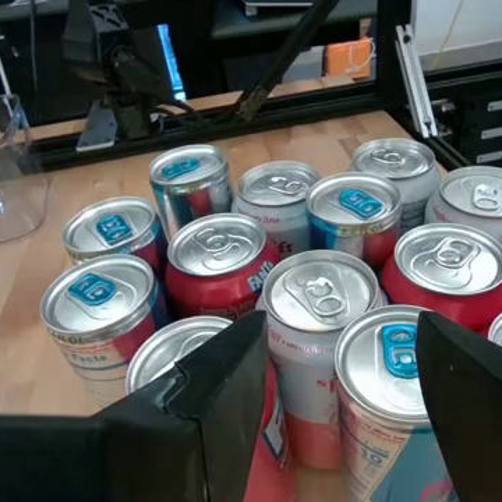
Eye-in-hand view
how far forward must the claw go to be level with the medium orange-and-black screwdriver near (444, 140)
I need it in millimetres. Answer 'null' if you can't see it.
null
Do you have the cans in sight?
yes
